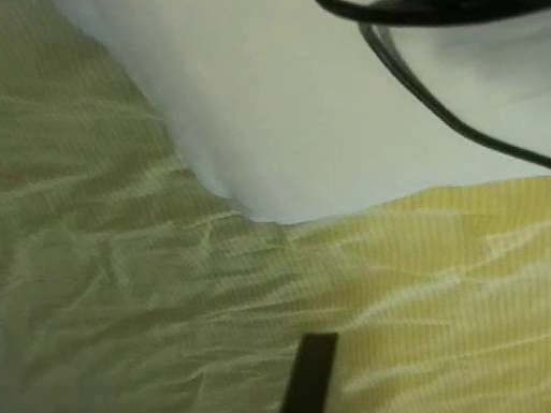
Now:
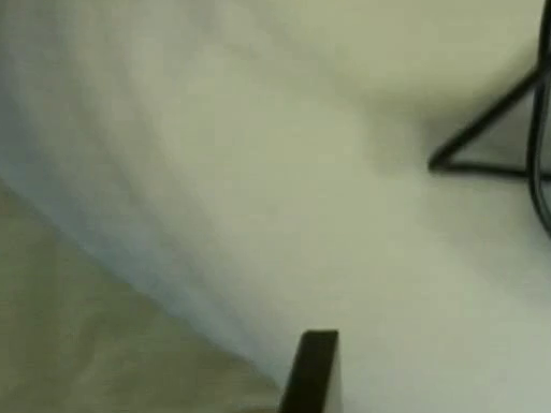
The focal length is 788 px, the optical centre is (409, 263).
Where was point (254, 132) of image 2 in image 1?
out of view
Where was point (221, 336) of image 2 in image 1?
[63, 5]
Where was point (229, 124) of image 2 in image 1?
out of view
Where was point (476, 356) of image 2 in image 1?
[356, 84]
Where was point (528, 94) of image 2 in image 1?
out of view
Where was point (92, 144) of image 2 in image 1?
out of view
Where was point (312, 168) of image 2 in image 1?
out of view
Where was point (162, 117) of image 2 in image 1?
out of view
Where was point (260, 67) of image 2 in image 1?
out of view
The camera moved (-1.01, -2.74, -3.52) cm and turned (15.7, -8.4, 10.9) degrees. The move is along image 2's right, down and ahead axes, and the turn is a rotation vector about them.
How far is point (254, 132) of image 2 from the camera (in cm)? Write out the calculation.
Same point in image 1: out of view, so can't triangulate
Depth ≈ 31.6 cm
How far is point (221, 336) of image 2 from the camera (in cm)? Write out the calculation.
Same point in image 1: (63, 5)
Lens distortion: small
Corrected for the turn = (63, 5) rotated by (-15.7, 8.4, -10.9) degrees = (185, 288)
Disparity in y = 288 − 336 = -48 px
Pixels from centre = 288 − 263 = 25 px
Depth = (focal length × move down − pixels from centre × move ahead) / disparity = (788 × (-2.74) − 25 × (-3.52)) / (-48) = (-2159.12 − (-88)) / (-48) = -2071.12 / (-48) = 43.1 cm
